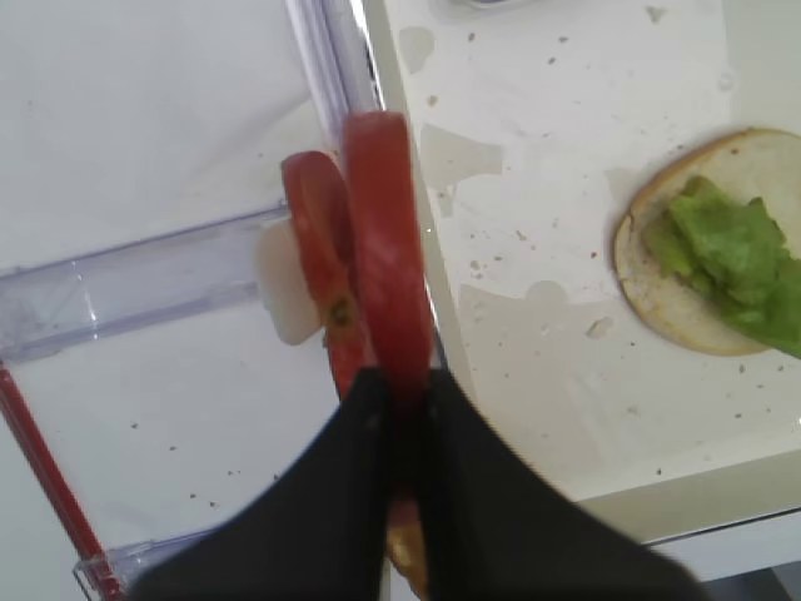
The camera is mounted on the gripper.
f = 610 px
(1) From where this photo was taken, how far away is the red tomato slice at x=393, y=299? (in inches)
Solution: Roughly 4.2 inches from the viewpoint.
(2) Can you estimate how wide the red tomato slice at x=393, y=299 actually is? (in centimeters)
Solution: I'd say 1.1 centimeters.
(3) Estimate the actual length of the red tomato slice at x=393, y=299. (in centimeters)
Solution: I'd put the red tomato slice at x=393, y=299 at 5.6 centimeters.
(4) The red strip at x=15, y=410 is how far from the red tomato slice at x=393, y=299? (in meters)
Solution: The distance is about 0.234 meters.
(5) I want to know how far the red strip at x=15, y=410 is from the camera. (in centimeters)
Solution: About 26.4 centimeters from the camera.
